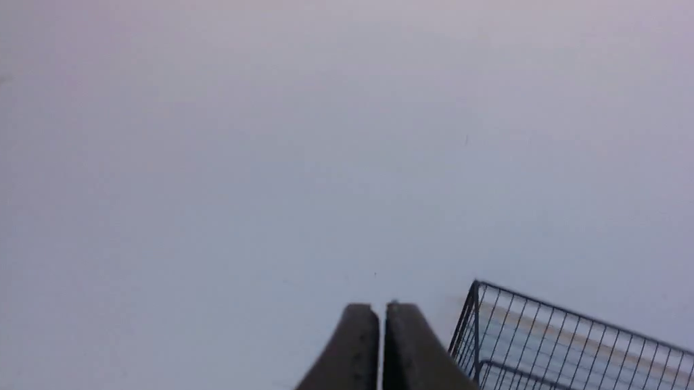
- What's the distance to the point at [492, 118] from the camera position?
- I'd estimate 526mm.
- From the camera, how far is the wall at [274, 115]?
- I'd estimate 527mm.
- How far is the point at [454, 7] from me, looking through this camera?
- It's 510mm away.
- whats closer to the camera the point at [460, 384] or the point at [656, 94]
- Looks like the point at [460, 384].
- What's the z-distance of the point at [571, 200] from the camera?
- Depth: 540mm.
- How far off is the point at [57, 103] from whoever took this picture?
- 524mm from the camera.
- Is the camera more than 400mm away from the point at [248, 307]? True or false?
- True
